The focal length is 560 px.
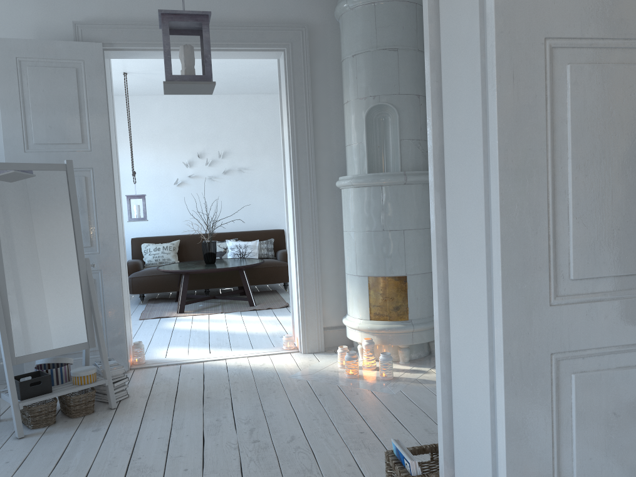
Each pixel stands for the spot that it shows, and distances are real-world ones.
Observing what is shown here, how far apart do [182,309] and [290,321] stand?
1.46m

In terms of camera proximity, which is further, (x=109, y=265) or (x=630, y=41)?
(x=109, y=265)

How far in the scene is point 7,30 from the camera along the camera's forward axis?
12.6ft

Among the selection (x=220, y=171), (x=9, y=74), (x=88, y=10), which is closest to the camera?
(x=9, y=74)

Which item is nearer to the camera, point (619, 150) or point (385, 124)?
point (619, 150)

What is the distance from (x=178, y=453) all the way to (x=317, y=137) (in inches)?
101

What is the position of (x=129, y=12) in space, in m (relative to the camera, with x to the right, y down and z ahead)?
(-1.35, -1.61, 4.00)

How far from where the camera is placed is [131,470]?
2.48 m

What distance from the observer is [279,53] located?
4.27 meters

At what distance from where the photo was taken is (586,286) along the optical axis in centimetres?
131

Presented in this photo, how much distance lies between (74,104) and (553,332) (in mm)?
3571

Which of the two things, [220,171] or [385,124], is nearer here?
[385,124]

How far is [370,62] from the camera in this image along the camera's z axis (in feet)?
12.6

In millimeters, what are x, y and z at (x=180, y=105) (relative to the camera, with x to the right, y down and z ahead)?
(-1957, -1885, 7930)

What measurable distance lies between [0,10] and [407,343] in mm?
3616

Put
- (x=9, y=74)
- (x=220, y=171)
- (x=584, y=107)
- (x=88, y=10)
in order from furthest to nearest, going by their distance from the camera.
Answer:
(x=220, y=171), (x=88, y=10), (x=9, y=74), (x=584, y=107)

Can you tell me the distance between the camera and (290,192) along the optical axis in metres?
4.32

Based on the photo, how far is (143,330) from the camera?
5.49 meters

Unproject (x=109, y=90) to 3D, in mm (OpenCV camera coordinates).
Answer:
(-1522, -1078, 4077)

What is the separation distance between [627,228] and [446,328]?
55 cm

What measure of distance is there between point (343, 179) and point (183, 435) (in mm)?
2043

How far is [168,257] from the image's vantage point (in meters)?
7.50

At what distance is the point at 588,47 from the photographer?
1.28 m
